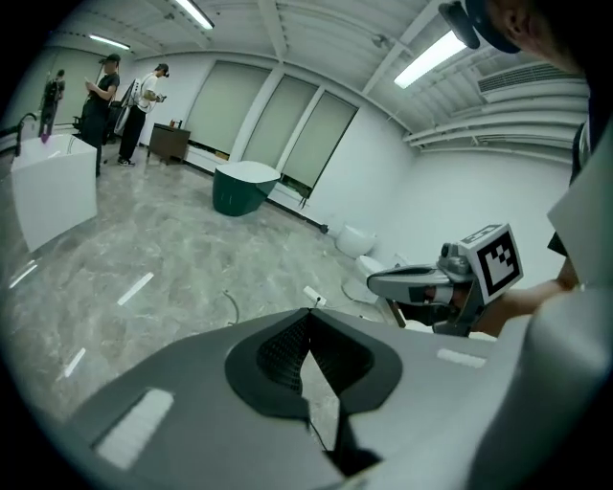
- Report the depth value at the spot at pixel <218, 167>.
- 1.48 m or so.
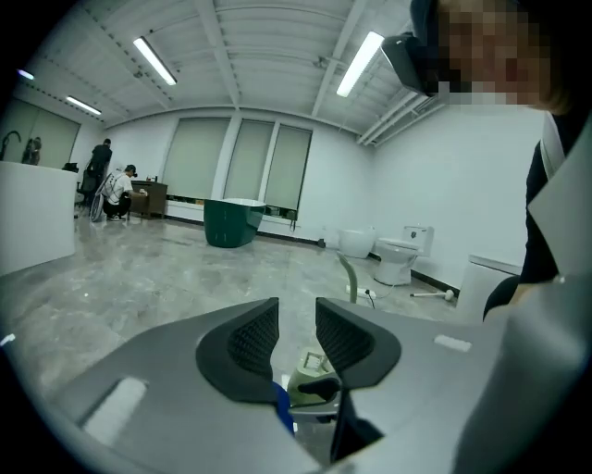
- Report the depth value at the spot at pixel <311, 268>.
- 1.36 m or so.
